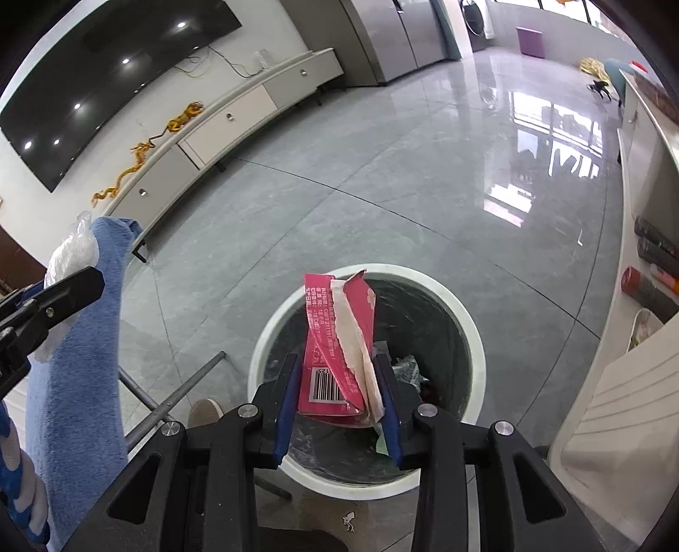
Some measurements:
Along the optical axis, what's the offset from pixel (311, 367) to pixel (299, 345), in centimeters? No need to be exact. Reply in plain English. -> Along the optical axis, pixel (299, 345) is offset behind pixel (311, 367) by 22 centimeters.
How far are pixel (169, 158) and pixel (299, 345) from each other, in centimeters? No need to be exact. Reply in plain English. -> Measured point to point, pixel (169, 158) and pixel (299, 345) are 137 centimeters apart.
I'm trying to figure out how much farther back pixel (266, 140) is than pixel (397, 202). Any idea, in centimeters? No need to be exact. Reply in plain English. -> The depth of pixel (266, 140) exceeds that of pixel (397, 202) by 69 centimeters.
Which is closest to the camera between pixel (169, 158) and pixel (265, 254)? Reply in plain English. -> Of pixel (169, 158) and pixel (265, 254), the lower depth value goes to pixel (265, 254).
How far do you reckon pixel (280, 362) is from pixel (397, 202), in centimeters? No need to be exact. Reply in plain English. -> Straight-line distance, pixel (280, 362) to pixel (397, 202): 58 centimeters.
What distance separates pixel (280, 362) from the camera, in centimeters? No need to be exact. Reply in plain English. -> Seen from the camera, pixel (280, 362) lies at a depth of 31 centimeters.
